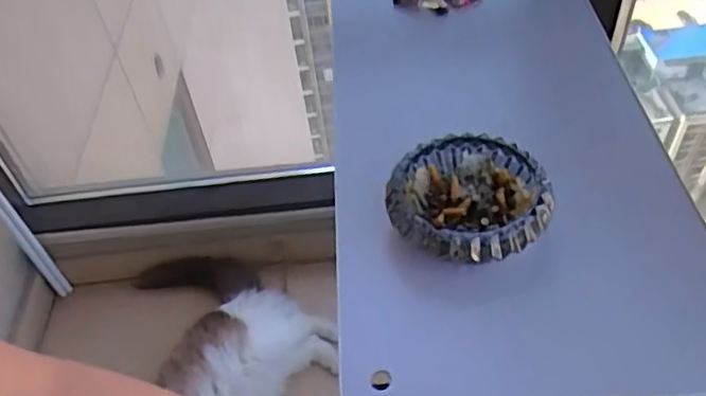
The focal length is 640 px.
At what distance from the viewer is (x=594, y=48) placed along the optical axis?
1.116 m

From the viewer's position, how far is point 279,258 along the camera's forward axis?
5.447 feet

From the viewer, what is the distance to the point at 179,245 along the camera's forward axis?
5.270 feet

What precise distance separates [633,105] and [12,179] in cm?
138.8

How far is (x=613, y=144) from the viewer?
120.0 centimetres

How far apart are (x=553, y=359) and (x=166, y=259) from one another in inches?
37.75

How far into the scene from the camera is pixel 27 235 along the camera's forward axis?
1492 millimetres

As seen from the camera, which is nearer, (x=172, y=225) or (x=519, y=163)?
(x=519, y=163)

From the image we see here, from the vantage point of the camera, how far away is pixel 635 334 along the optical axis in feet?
4.181

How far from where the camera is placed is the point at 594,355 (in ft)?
4.314

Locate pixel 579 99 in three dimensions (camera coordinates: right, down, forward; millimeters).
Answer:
(419, -183, 1186)

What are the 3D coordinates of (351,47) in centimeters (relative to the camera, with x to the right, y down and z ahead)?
(-0.3, -29.0, 122.9)

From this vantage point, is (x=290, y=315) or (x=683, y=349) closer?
(x=683, y=349)

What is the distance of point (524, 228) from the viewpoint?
63.6cm

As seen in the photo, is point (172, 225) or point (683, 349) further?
point (172, 225)

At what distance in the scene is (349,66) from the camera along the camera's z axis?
1.276m

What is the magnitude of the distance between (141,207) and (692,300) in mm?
1272

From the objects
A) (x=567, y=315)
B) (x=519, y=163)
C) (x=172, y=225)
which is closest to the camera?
(x=519, y=163)

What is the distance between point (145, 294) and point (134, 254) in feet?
0.360

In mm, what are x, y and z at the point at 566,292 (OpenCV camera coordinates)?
(440, 196, 1321)

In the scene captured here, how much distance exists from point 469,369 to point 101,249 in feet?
3.086

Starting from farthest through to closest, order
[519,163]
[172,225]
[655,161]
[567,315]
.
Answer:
1. [172,225]
2. [567,315]
3. [655,161]
4. [519,163]

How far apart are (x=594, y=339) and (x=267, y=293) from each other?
724 mm
